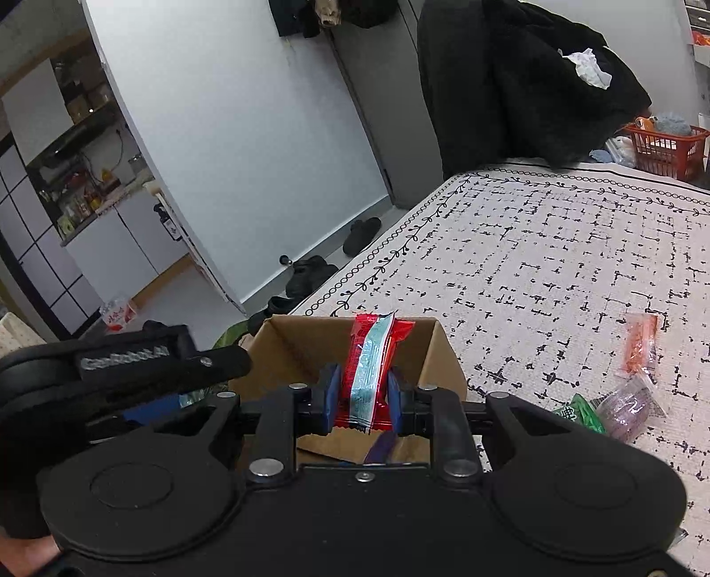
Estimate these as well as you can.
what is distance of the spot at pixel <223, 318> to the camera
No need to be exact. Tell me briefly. About 1.4 metres from the camera.
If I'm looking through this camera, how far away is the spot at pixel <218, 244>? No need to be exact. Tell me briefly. I'd say 1.2 metres.
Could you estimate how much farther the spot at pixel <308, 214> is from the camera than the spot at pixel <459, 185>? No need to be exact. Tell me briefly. 0.9 metres, approximately.
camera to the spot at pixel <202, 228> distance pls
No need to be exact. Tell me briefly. The depth is 1.2 metres.
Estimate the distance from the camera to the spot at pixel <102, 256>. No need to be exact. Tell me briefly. Approximately 1.8 metres.
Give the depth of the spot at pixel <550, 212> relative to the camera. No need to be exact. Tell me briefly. Maybe 0.4 metres.
